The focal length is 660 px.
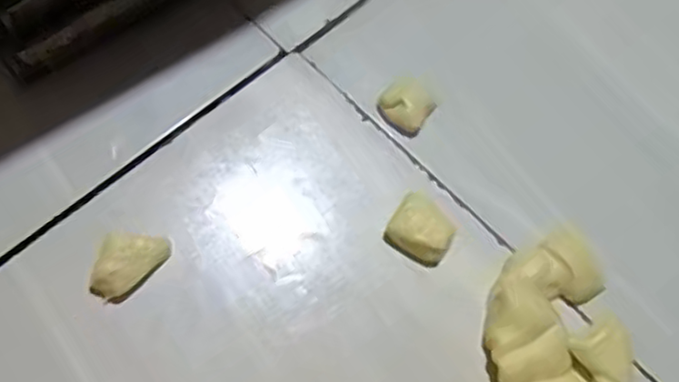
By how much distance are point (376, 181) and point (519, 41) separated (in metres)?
0.310

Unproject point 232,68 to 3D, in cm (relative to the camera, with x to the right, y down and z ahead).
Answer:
(-9.1, -10.3, 54.1)

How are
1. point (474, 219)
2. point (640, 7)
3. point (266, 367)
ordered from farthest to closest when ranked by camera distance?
point (640, 7) → point (474, 219) → point (266, 367)

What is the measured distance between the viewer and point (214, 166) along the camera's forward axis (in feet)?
1.654

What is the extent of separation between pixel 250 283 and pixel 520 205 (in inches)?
15.55

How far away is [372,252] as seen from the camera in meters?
0.496

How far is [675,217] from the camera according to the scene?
75.0 centimetres

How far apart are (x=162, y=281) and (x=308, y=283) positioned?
105 mm

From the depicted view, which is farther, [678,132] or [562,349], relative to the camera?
[678,132]

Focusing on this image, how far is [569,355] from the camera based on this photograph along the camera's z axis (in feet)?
1.575

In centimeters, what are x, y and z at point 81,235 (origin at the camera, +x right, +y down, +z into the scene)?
(-18.8, 3.3, 46.1)

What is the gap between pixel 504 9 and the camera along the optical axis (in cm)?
71.8

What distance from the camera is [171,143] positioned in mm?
504

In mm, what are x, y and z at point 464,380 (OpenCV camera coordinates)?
(80, 126, 465)

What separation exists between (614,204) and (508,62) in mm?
192

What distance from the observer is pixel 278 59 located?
1.813ft

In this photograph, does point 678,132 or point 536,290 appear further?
point 678,132

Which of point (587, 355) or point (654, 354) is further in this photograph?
point (654, 354)

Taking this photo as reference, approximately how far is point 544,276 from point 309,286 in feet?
0.545

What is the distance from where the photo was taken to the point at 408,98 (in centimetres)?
54.2

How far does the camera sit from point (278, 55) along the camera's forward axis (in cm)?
55.3

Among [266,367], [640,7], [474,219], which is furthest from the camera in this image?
[640,7]

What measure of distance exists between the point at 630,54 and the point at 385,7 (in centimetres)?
26.6
